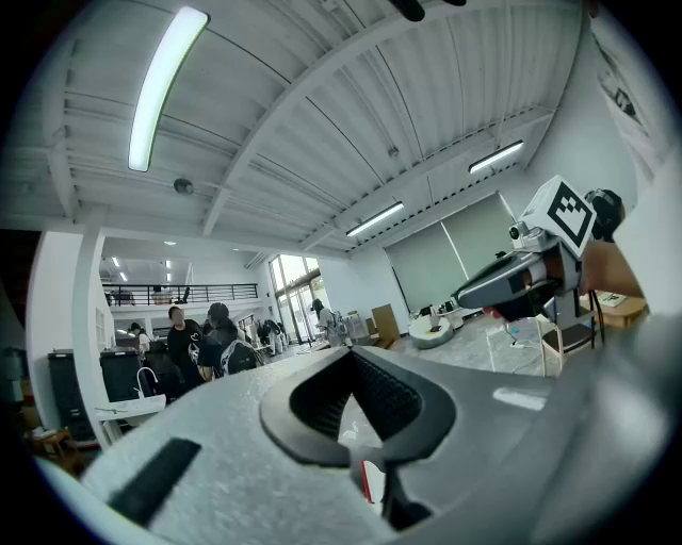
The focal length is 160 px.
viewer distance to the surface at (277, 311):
21.5 ft.
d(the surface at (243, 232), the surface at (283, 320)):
16.8 ft.
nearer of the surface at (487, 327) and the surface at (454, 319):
The surface at (487, 327).
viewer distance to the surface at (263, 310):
22.5 ft.
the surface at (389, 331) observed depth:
14.2 ft.
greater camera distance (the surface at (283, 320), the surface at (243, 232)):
The surface at (283, 320).
